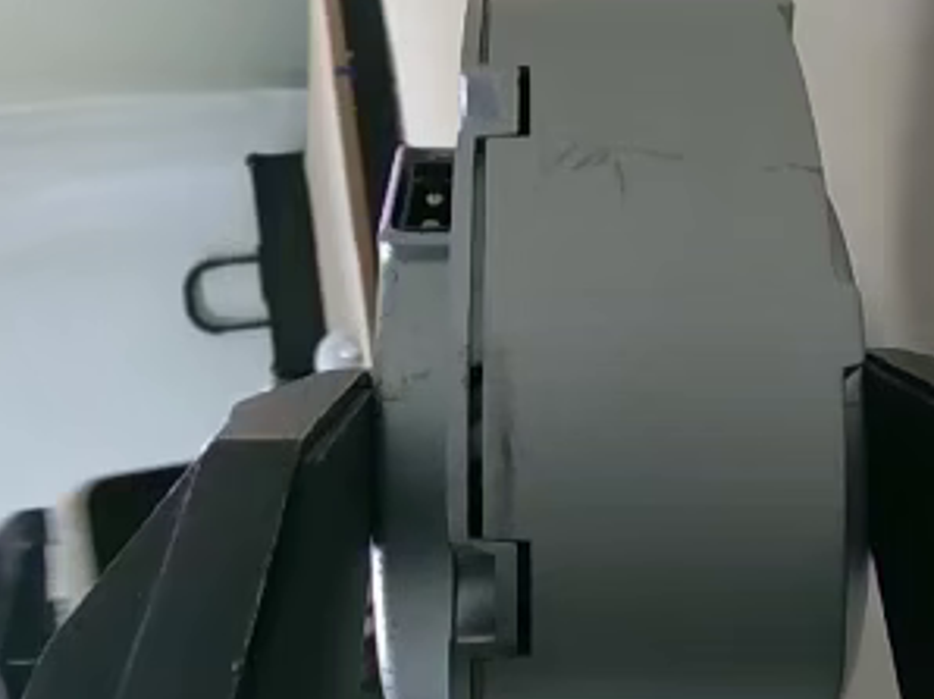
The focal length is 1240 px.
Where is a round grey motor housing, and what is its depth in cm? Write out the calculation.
Position in the image: (619, 587)
Edges: (383, 468), (850, 468)
Size in the image = 850 − 383 = 467 px
True size ≈ 3.4 cm
Depth = focal length × true size / size in the image = 1240 × 3.4 / 467 = 9.0 cm
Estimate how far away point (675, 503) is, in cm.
8.3
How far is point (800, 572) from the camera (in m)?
0.083
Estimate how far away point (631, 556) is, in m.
0.083
